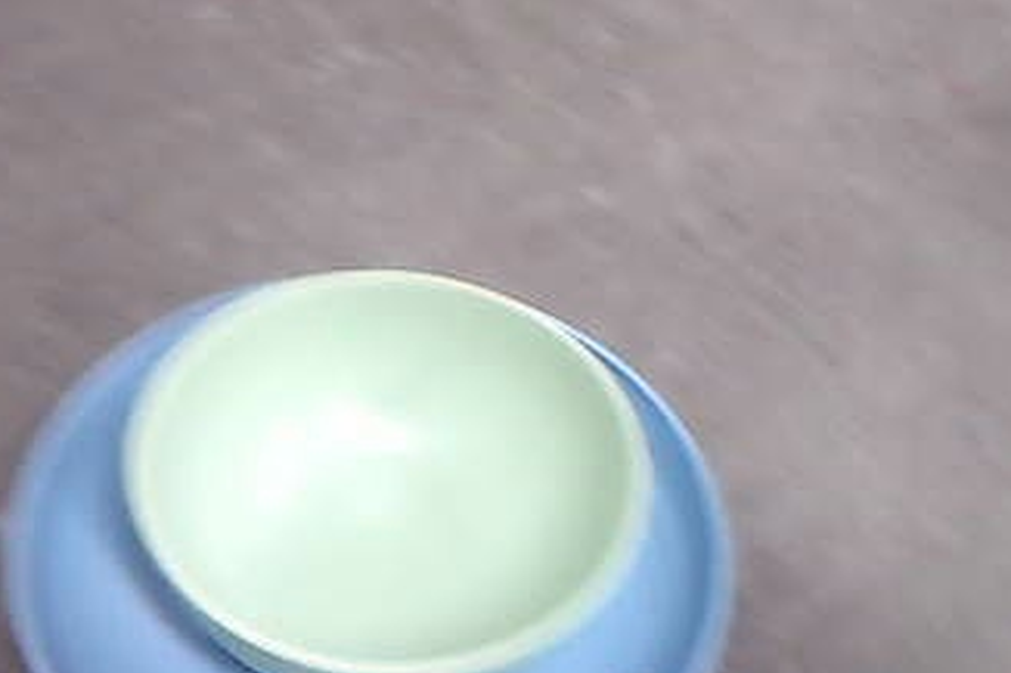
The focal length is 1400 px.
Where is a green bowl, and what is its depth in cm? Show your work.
Position in the image: (389, 476)
Opposite edges: (208, 623), (563, 332)
Size in the image = √((563 − 208)² + (623 − 332)²) = 459 px
Actual size ≈ 13.2 cm
Distance = focal length × actual size / size in the image = 1400 × 13.2 / 459 = 40.3 cm
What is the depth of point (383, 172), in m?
0.546
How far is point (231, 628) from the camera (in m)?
0.355
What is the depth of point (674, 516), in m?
0.443
